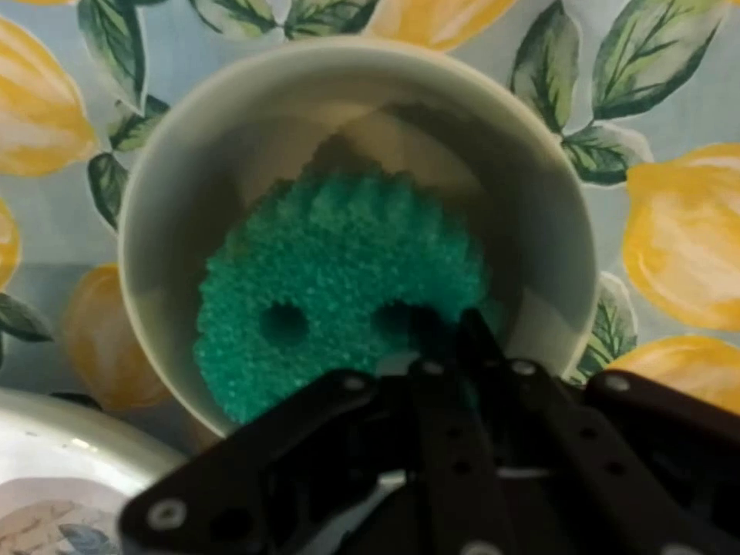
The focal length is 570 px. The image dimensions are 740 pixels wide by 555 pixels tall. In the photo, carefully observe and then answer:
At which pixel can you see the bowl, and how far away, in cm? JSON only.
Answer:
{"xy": [164, 224], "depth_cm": 19.1}

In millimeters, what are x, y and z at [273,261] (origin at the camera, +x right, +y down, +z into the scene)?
(-28, -5, 160)

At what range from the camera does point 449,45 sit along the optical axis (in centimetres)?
20.7

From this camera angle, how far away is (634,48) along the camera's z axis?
7.98 inches

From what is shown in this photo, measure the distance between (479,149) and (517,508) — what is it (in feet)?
0.50

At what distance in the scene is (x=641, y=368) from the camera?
0.25 m

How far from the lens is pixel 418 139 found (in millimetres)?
219

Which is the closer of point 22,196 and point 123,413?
point 22,196

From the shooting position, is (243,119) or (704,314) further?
(704,314)

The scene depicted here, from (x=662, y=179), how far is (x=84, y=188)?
0.23 metres

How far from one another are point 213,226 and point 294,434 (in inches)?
5.25

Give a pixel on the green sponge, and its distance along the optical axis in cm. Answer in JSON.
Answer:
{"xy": [333, 265], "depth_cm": 15.9}

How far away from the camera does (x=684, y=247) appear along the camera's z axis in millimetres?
227

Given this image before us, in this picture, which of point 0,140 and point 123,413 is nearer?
point 0,140

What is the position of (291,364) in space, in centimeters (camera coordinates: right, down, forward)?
(-2.3, 2.6, 16.8)

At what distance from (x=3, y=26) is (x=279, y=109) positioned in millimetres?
117

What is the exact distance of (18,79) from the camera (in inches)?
8.87

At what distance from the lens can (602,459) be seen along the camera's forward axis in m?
0.09

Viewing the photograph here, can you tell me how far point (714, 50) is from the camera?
0.20 meters
